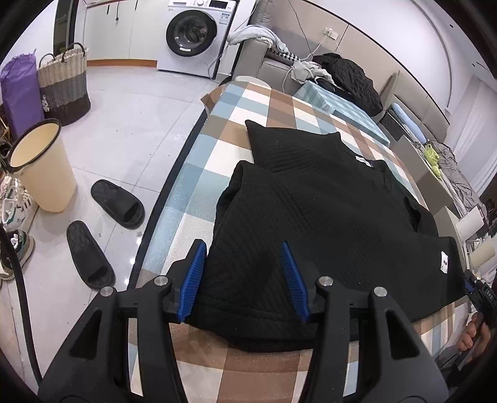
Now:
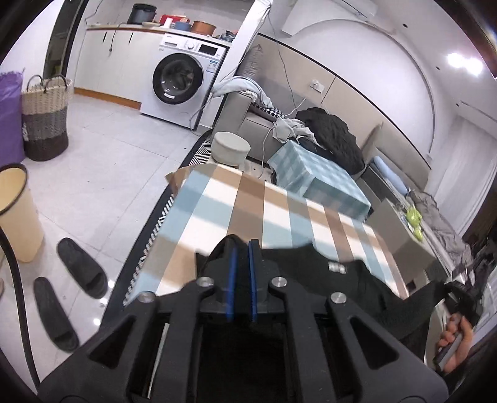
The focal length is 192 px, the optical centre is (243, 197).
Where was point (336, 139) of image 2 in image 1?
[353, 81]
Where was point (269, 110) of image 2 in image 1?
[286, 55]
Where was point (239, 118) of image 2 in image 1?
[257, 63]
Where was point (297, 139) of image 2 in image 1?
[315, 80]
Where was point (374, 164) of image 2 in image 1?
[392, 110]
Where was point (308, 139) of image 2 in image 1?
[326, 80]
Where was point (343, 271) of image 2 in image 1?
[369, 165]
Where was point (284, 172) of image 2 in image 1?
hidden
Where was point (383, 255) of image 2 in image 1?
[404, 173]
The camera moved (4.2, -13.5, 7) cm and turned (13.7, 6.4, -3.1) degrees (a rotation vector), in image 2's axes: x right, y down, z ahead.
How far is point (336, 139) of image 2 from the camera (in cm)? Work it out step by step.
Same point in image 1: (353, 81)
Lens distortion: too large to triangulate
Depth ≈ 166.3 cm
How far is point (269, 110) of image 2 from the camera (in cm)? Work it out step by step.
Same point in image 1: (286, 55)
Lens distortion: too large to triangulate
Depth ≈ 163.7 cm
